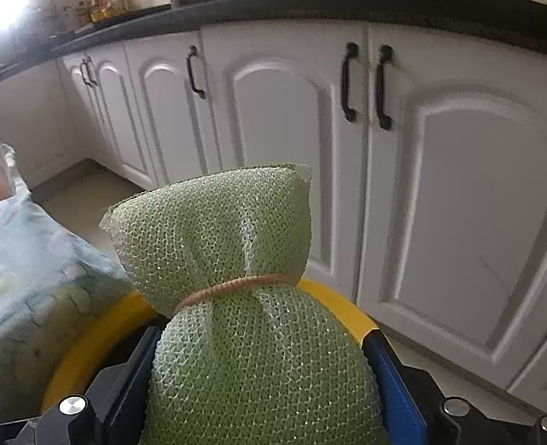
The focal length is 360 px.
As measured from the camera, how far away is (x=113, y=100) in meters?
1.16

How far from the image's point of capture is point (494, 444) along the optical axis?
5.9cm

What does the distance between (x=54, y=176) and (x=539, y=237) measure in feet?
6.44

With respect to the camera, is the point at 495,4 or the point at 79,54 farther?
the point at 79,54

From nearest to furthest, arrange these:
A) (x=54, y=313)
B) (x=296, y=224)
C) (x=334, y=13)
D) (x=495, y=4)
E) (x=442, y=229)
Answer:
(x=296, y=224), (x=54, y=313), (x=495, y=4), (x=334, y=13), (x=442, y=229)

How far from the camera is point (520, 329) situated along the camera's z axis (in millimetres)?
476

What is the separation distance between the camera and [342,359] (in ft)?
0.31

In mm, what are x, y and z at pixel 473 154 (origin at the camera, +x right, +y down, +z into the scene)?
(273, -96, 426)

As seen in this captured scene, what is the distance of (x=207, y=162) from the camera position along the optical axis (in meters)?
0.92

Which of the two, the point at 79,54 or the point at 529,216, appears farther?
the point at 79,54

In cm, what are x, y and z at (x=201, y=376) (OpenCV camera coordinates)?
(-1.9, 4.1, 8.6)

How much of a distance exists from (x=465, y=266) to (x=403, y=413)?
0.52 m

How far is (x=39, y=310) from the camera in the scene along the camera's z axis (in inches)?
9.28

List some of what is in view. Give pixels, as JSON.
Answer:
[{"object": "green mesh bag", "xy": [251, 347]}]

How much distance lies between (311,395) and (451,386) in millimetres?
731

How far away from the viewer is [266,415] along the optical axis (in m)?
0.08

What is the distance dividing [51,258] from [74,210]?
1360 mm

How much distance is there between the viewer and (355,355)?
3.80 inches
